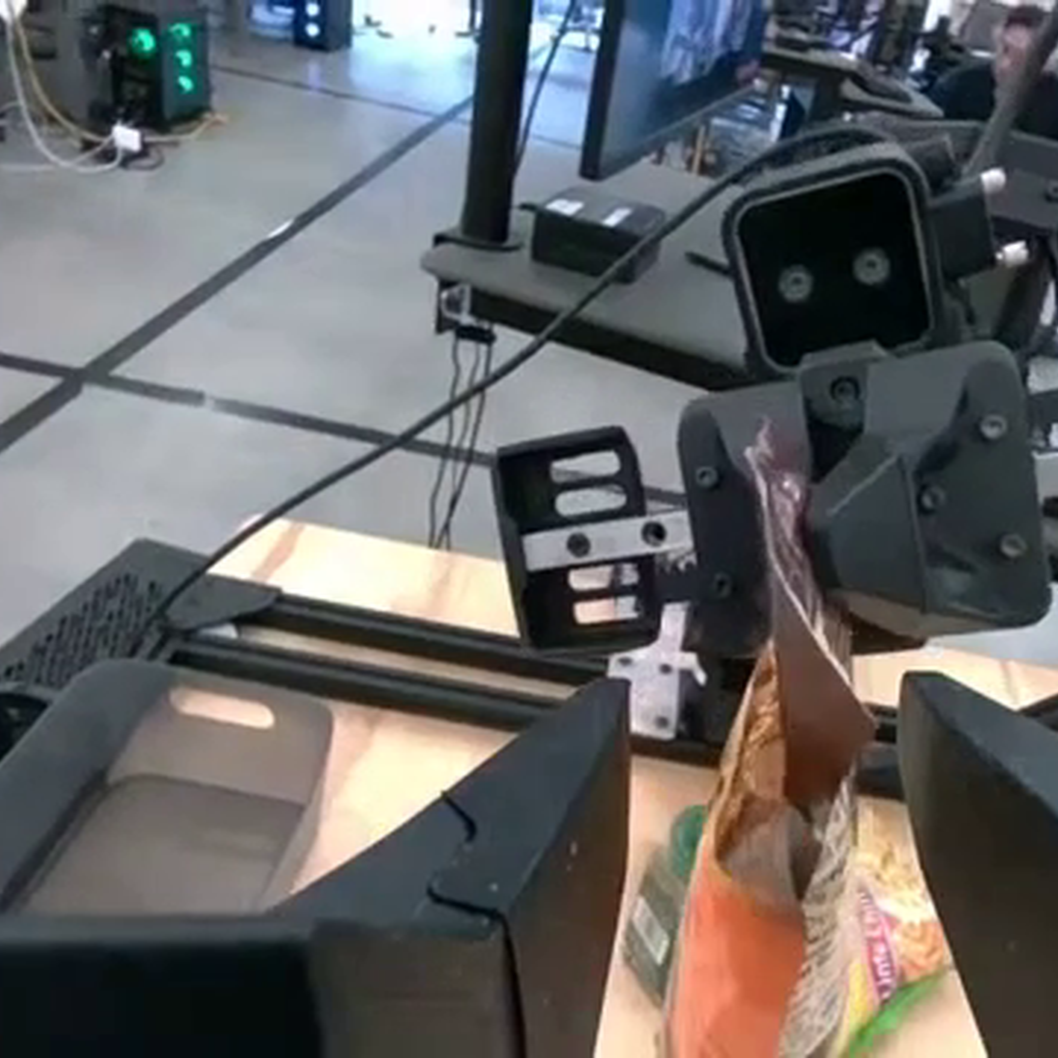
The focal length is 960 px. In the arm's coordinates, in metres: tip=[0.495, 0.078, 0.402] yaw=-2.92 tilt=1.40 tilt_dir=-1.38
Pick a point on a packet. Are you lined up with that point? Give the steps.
Packet: at (809, 944)
Going straight down, the gripper lands at: (722, 822)
Offset right in the picture: about 0.014 m
Offset up in the picture: about -0.005 m
Picture right, in the arm's axes = (cos(yaw), sin(yaw)) = (cos(-2.92), sin(-2.92)) = (-0.976, -0.220)
Picture up, in the arm's axes = (-sin(yaw), cos(yaw)) = (0.220, -0.976)
Move = offset right * picture right + offset up * picture up = 0.014 * (-0.976, -0.220) + (-0.005) * (0.220, -0.976) = (-0.015, 0.002) m
Goal = tip + move = (0.495, 0.078) + (-0.015, 0.002) = (0.480, 0.080) m
Length of the move = sqrt((-0.015)^2 + 0.002^2) = 0.015 m
Lined up (within 0.02 m)? 0.015 < 0.02, so yes
